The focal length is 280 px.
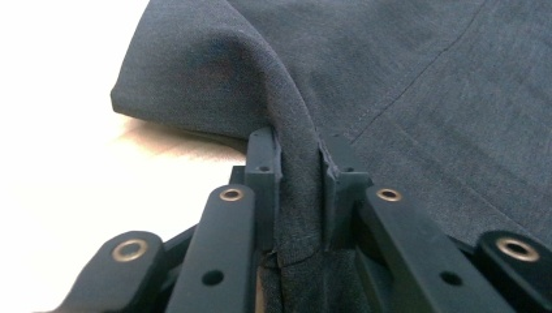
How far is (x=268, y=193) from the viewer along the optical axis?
0.082m

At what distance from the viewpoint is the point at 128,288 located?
0.165 ft

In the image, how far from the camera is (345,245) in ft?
0.290
